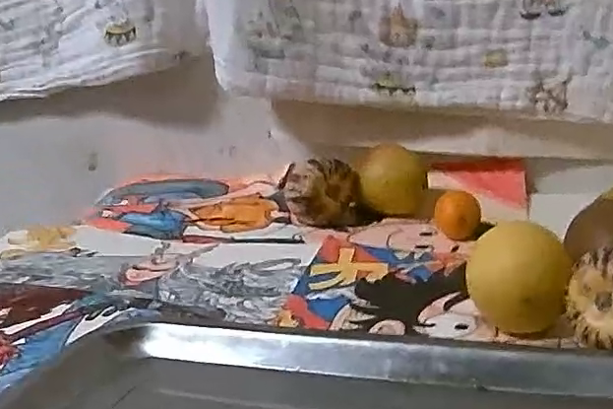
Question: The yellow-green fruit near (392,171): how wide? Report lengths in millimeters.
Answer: 51 millimeters

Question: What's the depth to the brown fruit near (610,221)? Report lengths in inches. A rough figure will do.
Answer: 15 inches

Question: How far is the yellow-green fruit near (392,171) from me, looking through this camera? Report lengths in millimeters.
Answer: 534 millimeters

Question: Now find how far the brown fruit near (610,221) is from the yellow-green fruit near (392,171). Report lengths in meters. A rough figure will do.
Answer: 0.19 meters

